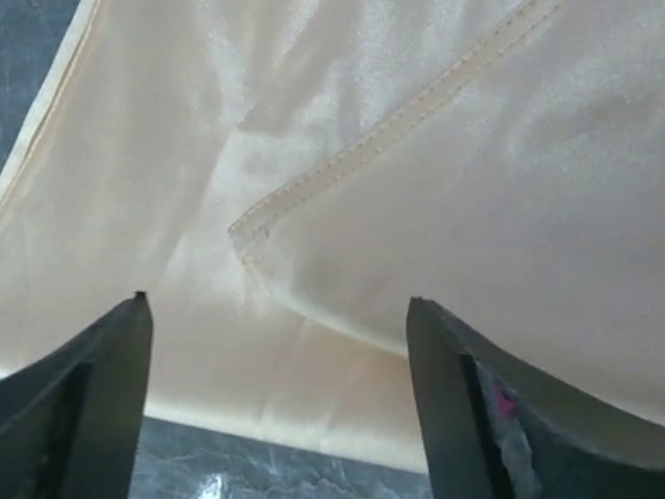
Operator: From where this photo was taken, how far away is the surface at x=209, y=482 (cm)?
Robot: 23.5 cm
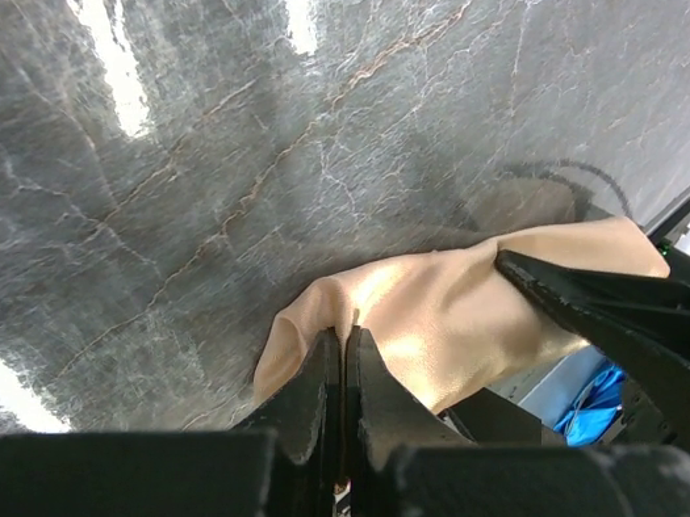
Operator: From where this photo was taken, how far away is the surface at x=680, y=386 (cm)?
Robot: 16.2 cm
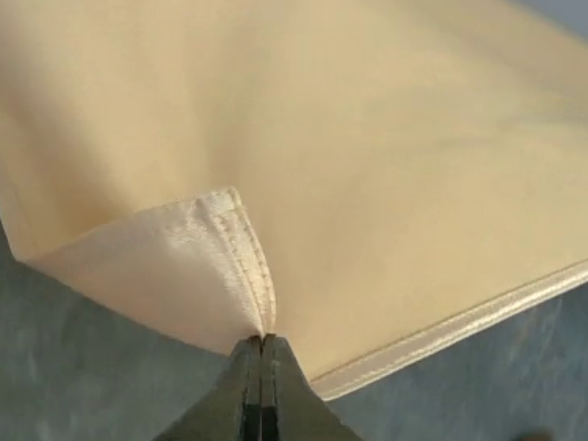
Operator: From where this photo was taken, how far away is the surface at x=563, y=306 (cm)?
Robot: 65.8 cm
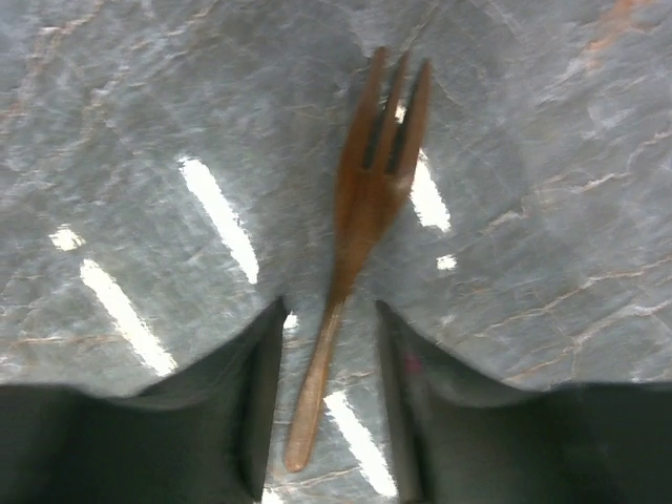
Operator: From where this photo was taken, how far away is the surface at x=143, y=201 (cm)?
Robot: 13.5 cm
